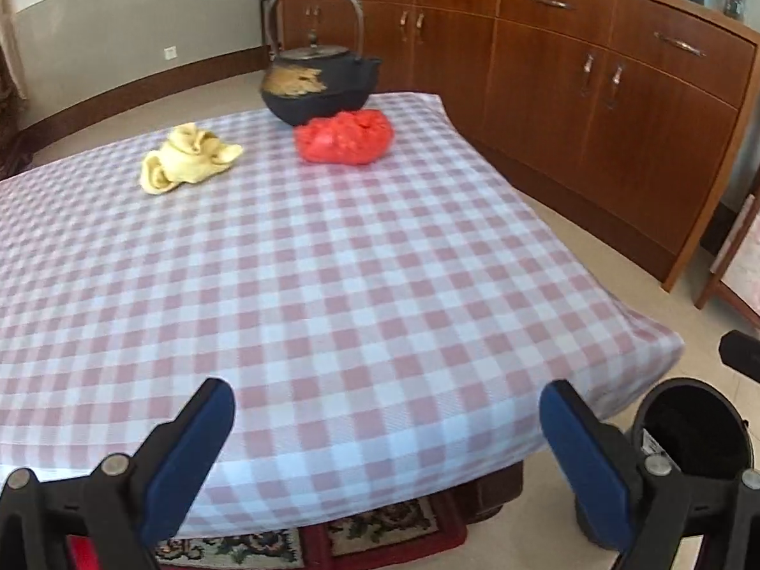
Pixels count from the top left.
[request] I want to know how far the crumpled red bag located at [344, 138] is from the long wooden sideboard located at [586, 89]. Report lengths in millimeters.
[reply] about 875 millimeters
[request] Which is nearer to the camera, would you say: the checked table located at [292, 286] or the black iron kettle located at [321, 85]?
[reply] the checked table
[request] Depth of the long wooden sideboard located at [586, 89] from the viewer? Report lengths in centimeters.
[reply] about 87.5 centimeters
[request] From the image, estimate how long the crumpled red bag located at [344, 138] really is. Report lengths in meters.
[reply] about 0.098 meters
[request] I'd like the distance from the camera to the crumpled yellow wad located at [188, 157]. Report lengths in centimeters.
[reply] about 34.0 centimeters
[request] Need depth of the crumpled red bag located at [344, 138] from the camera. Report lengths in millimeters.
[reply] about 354 millimeters
